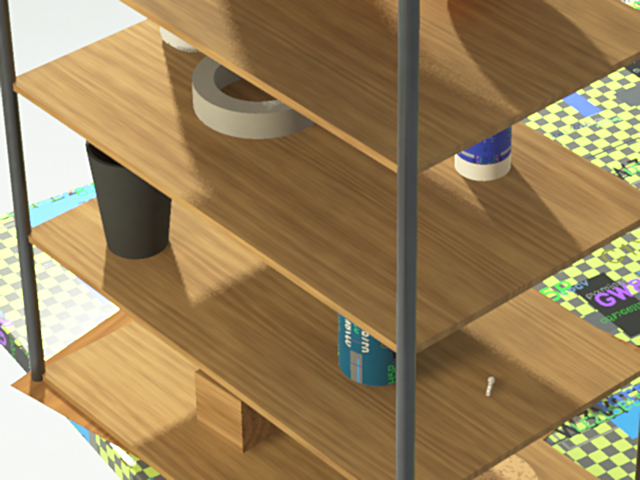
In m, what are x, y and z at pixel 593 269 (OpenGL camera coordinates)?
(0.261, -0.028, -2.384)

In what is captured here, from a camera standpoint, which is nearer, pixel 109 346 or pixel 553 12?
pixel 553 12

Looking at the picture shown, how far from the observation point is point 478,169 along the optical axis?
1942 mm

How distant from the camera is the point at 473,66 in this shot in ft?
5.88

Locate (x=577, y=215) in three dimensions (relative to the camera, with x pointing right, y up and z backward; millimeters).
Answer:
(196, 19, -1908)

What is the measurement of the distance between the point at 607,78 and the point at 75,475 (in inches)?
36.21

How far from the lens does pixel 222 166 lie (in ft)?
6.46

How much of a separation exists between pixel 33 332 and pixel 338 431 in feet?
1.29

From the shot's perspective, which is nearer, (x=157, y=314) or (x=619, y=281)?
(x=157, y=314)

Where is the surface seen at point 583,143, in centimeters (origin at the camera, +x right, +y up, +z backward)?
(27.0, 9.9, -255.9)

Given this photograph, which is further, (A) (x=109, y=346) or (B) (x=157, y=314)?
(A) (x=109, y=346)

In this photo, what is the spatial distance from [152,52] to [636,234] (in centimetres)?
57.3

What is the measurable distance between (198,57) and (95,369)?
1.080 ft

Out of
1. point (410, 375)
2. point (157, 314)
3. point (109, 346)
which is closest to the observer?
point (410, 375)

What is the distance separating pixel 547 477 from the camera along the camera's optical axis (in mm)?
2132

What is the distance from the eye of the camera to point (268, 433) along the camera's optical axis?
217.7 cm

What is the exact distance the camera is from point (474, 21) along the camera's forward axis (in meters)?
1.84

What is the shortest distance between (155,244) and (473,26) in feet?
1.37

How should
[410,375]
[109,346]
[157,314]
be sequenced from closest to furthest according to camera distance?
[410,375] < [157,314] < [109,346]

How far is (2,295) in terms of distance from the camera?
2364 millimetres

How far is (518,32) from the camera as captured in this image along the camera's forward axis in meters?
1.83

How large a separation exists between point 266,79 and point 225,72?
0.915 ft

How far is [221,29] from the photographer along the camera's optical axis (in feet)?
6.03
